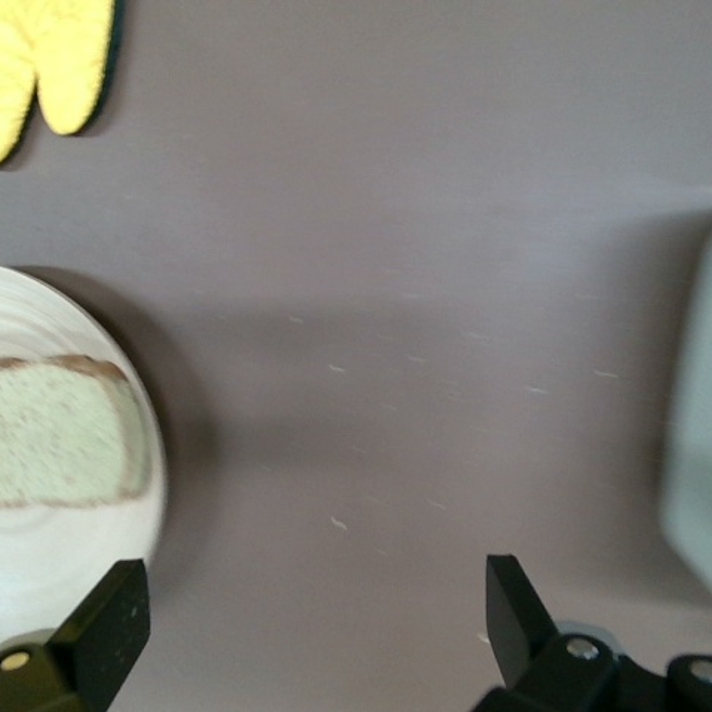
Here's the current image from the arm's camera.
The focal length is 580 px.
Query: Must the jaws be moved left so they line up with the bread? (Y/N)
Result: Y
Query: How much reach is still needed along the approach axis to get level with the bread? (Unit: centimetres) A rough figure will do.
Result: 24 cm
